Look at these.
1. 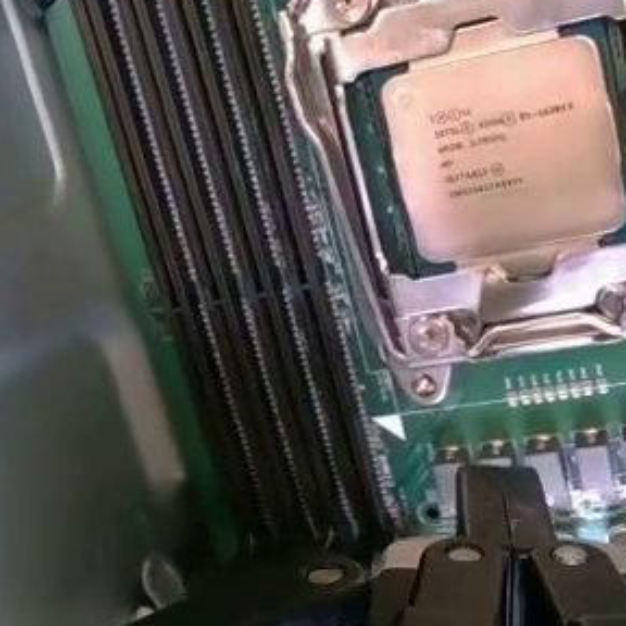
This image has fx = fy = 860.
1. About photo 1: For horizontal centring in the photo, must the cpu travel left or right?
left
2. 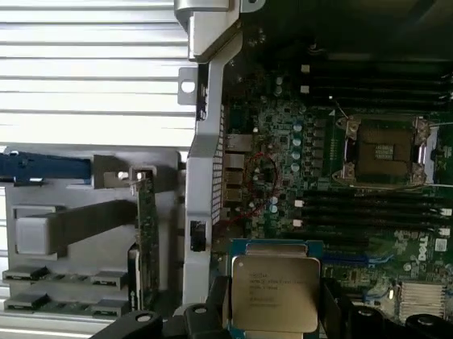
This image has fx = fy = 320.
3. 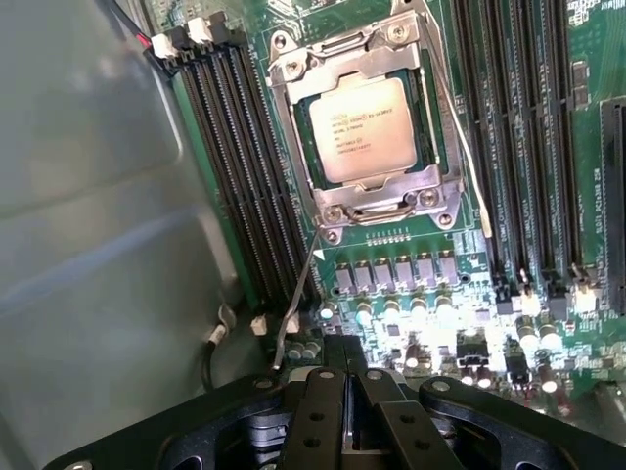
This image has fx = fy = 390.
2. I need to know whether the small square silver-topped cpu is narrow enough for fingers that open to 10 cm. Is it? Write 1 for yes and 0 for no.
1
